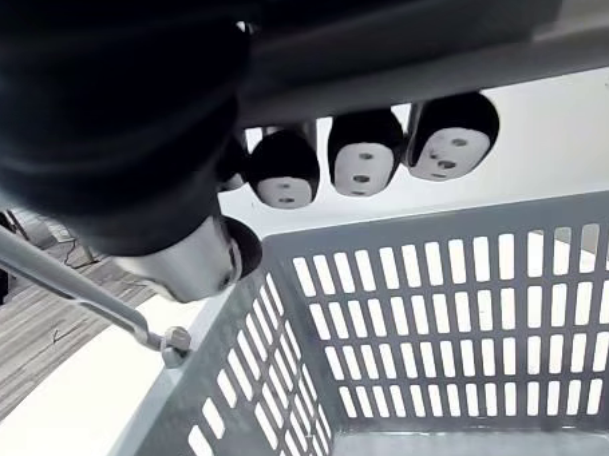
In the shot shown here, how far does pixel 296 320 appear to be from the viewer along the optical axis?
29.5 centimetres

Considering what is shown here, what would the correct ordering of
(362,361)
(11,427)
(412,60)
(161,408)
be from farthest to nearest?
(11,427) > (362,361) > (161,408) > (412,60)

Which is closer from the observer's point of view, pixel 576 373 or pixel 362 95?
pixel 362 95

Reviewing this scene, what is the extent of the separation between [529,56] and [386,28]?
24 mm

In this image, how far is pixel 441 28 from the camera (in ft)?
0.210

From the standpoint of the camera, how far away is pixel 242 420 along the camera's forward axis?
21.8 centimetres

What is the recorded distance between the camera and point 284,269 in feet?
0.938

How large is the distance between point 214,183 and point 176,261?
23 millimetres

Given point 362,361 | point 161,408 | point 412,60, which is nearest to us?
point 412,60

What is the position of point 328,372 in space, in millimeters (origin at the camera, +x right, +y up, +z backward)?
(19, -114, -327)

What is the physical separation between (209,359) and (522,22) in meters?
0.182

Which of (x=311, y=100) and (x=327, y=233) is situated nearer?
(x=311, y=100)

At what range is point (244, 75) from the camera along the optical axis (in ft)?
0.205

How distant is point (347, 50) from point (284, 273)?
0.747 feet

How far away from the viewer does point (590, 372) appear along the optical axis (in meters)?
0.299

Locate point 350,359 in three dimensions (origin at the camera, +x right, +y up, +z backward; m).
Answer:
(0.036, -0.103, -0.324)

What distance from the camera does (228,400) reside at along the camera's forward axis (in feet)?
0.687

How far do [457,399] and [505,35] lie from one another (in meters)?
0.309

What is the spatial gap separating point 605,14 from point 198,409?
19.2cm

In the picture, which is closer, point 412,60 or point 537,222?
point 412,60

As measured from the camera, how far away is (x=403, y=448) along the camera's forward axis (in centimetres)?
33.1

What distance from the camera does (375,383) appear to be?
321mm

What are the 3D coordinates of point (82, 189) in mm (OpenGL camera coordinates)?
(-35, 6, -62)
